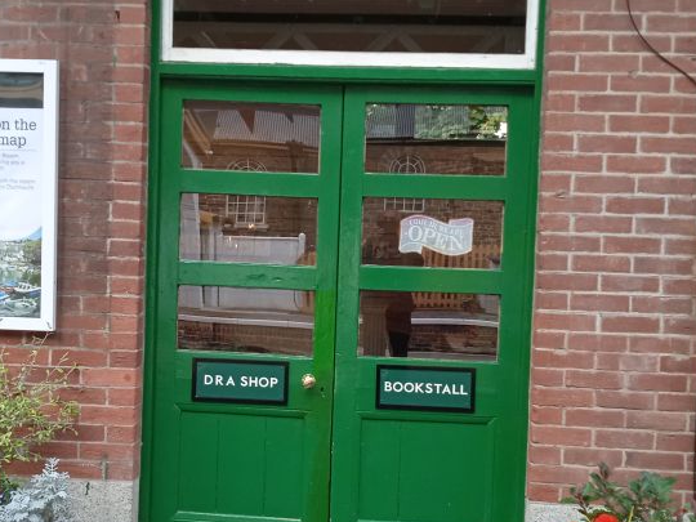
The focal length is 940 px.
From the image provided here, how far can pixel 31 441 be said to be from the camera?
4.32m

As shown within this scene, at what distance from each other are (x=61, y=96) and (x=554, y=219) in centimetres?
235

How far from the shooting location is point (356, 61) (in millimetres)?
4568

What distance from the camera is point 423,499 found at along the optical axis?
15.2 feet

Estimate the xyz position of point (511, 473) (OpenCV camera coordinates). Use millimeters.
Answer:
(783, 1026, 4580)

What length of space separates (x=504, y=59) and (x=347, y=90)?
0.76 metres

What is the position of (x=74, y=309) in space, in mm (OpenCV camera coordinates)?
(-1298, 232, 4412)

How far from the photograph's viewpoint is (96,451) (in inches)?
174

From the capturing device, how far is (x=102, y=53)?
4.37 meters

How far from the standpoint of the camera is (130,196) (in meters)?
4.39

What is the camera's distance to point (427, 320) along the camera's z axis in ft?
15.2

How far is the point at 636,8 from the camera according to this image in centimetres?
431

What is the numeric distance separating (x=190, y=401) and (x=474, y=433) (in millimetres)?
1406

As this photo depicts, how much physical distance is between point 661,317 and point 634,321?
119 millimetres

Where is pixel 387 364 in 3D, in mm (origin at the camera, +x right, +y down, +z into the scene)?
(189, 503, 4609)

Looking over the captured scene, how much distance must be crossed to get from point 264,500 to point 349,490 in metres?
0.43

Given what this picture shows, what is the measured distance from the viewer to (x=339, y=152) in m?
4.60

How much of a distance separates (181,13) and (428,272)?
1.75m
